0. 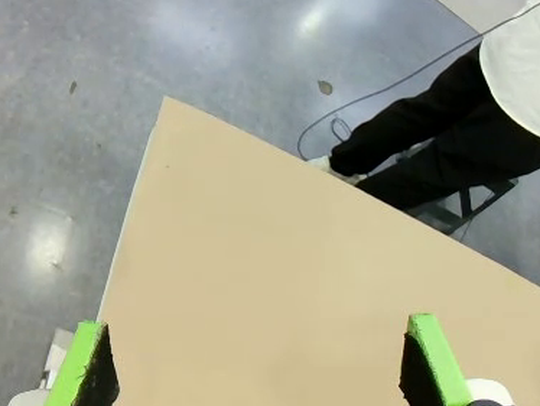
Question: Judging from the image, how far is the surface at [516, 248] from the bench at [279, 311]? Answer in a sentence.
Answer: The straight-line distance between the surface at [516, 248] and the bench at [279, 311] is 95.1 inches.

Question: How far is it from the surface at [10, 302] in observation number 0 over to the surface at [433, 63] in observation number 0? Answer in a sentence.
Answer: Between the surface at [10, 302] in observation number 0 and the surface at [433, 63] in observation number 0, the distance is 99.0 inches.

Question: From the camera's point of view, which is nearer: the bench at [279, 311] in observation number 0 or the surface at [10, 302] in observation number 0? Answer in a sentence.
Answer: Of the surface at [10, 302] in observation number 0 and the bench at [279, 311] in observation number 0, the one nearer the lens is the bench at [279, 311] in observation number 0.

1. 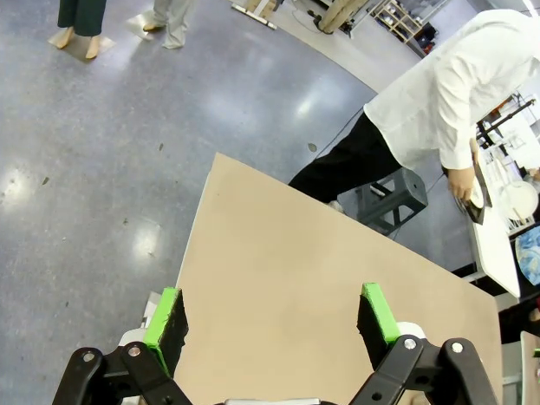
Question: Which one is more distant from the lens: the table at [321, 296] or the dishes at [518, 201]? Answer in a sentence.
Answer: From the camera's viewpoint, the farther of the table at [321, 296] and the dishes at [518, 201] is the dishes.

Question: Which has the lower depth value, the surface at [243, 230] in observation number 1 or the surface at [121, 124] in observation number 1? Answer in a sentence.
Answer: Between the surface at [243, 230] in observation number 1 and the surface at [121, 124] in observation number 1, the one more in the foreground is the surface at [243, 230] in observation number 1.

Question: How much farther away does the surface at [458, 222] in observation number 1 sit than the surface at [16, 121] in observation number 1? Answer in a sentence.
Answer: Subtracting the depth of the surface at [16, 121] in observation number 1 from that of the surface at [458, 222] in observation number 1 gives 81.4 inches.

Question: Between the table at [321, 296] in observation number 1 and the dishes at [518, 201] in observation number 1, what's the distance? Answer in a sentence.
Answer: The table at [321, 296] in observation number 1 and the dishes at [518, 201] in observation number 1 are 61.0 inches apart.

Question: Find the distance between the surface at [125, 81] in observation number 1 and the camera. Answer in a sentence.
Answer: Relative to the camera, the surface at [125, 81] in observation number 1 sits at a depth of 60.0 inches.

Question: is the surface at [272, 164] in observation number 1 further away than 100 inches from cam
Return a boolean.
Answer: False

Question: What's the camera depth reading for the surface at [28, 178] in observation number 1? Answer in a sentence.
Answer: Looking through the camera, the surface at [28, 178] in observation number 1 is about 40.9 inches away.

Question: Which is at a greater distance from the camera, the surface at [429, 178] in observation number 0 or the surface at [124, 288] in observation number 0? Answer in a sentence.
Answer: Of the surface at [429, 178] in observation number 0 and the surface at [124, 288] in observation number 0, the one sitting further away is the surface at [429, 178] in observation number 0.

